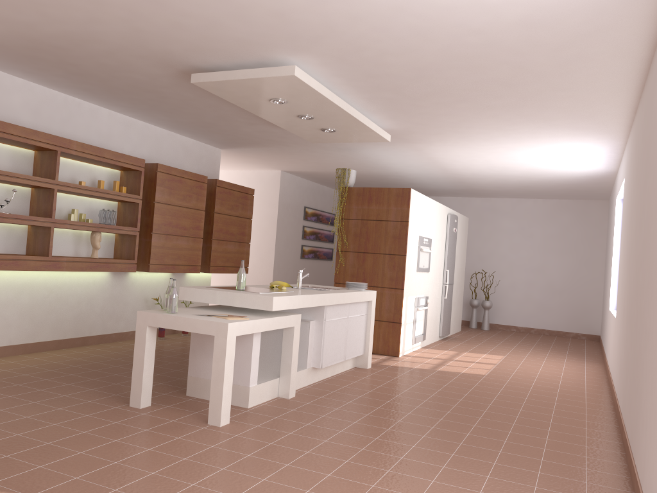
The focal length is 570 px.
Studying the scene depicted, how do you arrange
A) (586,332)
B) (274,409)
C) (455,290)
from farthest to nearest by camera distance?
(586,332)
(455,290)
(274,409)

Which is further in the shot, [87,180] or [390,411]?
[87,180]

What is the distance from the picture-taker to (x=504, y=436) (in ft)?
12.4

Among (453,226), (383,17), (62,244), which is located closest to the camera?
(383,17)

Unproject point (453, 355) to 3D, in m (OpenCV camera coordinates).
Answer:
(1.57, 1.37, 7.16)

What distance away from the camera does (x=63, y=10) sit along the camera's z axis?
11.5 feet

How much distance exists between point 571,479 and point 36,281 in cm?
475

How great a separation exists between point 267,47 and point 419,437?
277 centimetres

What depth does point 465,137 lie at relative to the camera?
611cm

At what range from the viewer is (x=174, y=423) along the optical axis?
353cm

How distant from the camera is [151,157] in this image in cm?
666

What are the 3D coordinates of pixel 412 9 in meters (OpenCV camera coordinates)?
(0.46, -1.31, 3.14)

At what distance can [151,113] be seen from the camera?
6.09 metres

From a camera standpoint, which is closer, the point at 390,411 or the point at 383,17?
the point at 383,17

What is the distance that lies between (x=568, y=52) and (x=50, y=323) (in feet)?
16.5

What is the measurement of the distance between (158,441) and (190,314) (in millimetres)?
944

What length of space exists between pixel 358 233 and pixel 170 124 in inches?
101

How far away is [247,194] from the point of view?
7.89 metres

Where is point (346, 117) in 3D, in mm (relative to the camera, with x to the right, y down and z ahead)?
(157, -1148, 5076)

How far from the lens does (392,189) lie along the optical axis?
22.4ft

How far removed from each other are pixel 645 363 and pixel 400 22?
230cm

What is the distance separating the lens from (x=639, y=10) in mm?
2960
